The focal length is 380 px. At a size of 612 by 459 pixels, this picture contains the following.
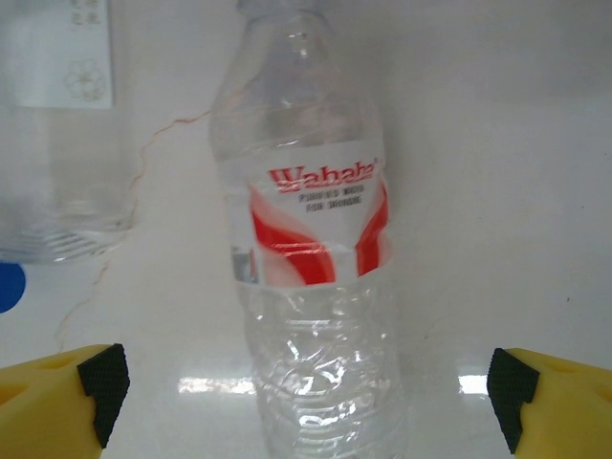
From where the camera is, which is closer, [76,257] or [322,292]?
[322,292]

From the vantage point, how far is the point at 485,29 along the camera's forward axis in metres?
0.16

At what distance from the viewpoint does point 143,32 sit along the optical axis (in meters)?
0.18

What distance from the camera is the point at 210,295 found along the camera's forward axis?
20.6 cm

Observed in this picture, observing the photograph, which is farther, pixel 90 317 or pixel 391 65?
pixel 90 317

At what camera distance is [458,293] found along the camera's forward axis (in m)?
0.18

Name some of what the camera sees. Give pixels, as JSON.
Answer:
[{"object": "clear white-label bottle", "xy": [67, 125]}, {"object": "clear red-label Wahaha bottle", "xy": [311, 249]}]

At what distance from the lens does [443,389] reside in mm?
194

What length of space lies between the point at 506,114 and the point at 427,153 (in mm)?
36

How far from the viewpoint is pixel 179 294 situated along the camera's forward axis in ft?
0.69

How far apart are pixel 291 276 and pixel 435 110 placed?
10.1 cm

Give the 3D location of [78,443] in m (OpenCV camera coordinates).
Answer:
(-0.046, 0.044, 0.076)

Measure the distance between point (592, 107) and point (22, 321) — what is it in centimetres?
32.5

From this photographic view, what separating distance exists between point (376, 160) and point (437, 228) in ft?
0.21

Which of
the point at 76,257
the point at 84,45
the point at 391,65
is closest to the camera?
the point at 391,65

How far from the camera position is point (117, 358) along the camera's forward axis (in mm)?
90

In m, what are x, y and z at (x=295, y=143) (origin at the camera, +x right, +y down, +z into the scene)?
(-0.003, -0.027, 0.118)

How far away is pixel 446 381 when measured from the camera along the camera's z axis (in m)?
0.19
